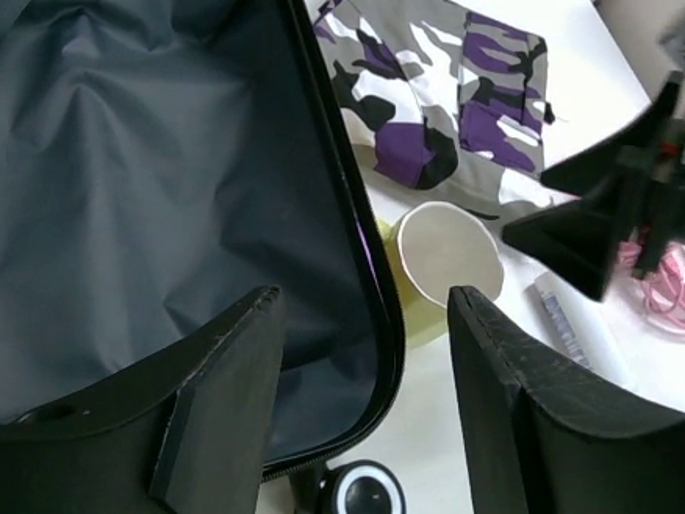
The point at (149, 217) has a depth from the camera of 43 centimeters.
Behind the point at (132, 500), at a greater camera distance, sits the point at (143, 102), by 39 centimeters.
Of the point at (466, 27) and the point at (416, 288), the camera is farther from the point at (466, 27).
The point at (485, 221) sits 58 centimeters from the camera.
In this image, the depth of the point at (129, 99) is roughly 45 centimeters.
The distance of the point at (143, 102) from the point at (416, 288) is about 25 centimeters.
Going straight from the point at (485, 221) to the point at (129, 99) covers 33 centimeters.
